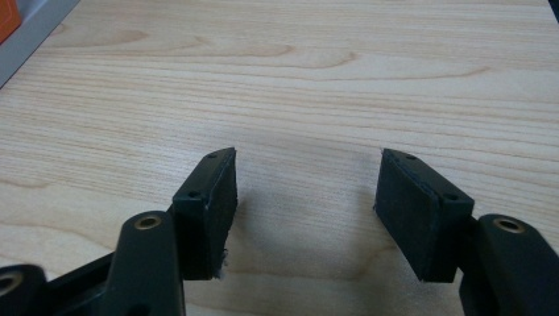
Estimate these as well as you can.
Looking at this photo, is pixel column 447, row 287 or pixel column 414, row 149 farther from where the picture was taken?
[A] pixel column 414, row 149 [B] pixel column 447, row 287
-> [A]
From this vantage point, how far off is pixel column 514, row 198?
[A] 0.067 m [B] 0.042 m [C] 0.174 m [D] 0.108 m
-> [D]
Distance of pixel column 20, row 302 from the lens?
[A] 0.048 m [B] 0.096 m
-> [A]
Work out whether pixel column 321, row 29 or pixel column 272, row 88 is the more distant one.
[A] pixel column 321, row 29 [B] pixel column 272, row 88
-> [A]
